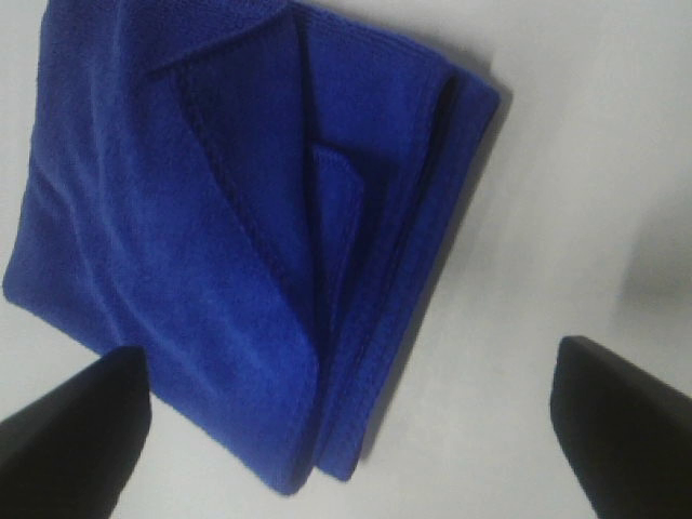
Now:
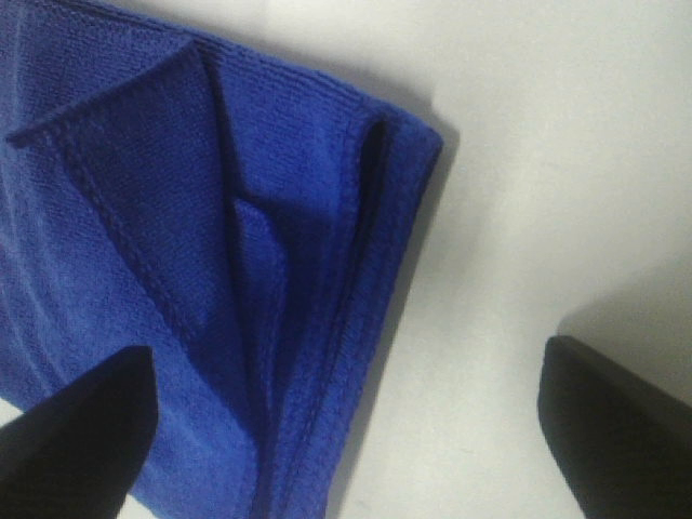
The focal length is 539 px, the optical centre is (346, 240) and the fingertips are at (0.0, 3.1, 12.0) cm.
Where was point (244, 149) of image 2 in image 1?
[324, 102]
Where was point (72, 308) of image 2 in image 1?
[151, 241]
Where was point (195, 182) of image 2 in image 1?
[283, 126]
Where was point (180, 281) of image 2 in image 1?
[266, 212]
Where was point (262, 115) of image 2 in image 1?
[345, 71]
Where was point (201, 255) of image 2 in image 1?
[285, 191]
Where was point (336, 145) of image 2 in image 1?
[414, 97]
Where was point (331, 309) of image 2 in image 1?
[391, 244]
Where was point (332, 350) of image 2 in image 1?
[388, 282]
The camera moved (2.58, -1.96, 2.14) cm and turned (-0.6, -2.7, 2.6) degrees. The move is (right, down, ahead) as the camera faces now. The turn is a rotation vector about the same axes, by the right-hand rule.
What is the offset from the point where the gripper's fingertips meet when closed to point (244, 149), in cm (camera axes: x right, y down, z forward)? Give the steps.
Match in image 1: (324, 102)
Lens distortion: small
Without the rotation = (324, 102) rotated by (0.6, 2.7, -2.6) degrees = (343, 97)
Disparity in x = 343 - 244 = 99 px
Pixels from centre = 343 - 346 = -3 px
Depth = (focal length · move right - pixels from centre · move ahead) / disparity = (539 · 2.58 - (-3) · 2.14) / 99 = (1390.62 - (-6.42)) / 99 = 1397.04 / 99 = 14.1 cm
Right of the camera = (x - centre x) · depth / focal length = (244 - 346) · 14.1 / 539 = -2.7 cm
Down from the camera = (y - centre y) · depth / focal length = (149 - 240) · 14.1 / 539 = -2.4 cm
From the fingertips = (right, down, depth) - fingertips = (-2.7, -2.4, 14.1) - (0.0, 3.1, 12.0) = (-2.7, -5.5, 2.1) cm
Would the fingertips close on that exact spot? no
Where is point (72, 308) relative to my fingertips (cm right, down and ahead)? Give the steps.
Match in image 1: (151, 241)
Lens distortion: small
Without the rotation = (151, 241) rotated by (0.6, 2.7, -2.6) degrees = (179, 244)
Disparity in x = 179 - 72 = 107 px
Pixels from centre = 179 - 346 = -167 px
Depth = (focal length · move right - pixels from centre · move ahead) / disparity = (539 · 2.58 - (-167) · 2.14) / 107 = (1390.62 - (-357.38)) / 107 = 1748 / 107 = 16.3 cm
Right of the camera ≈ -8.2 cm
Down from the camera ≈ 2.0 cm
From the fingertips = (right, down, depth) - fingertips = (-8.2, 2.0, 16.3) - (0.0, 3.1, 12.0) = (-8.2, -1.1, 4.3) cm
Would the fingertips close on that exact spot? no
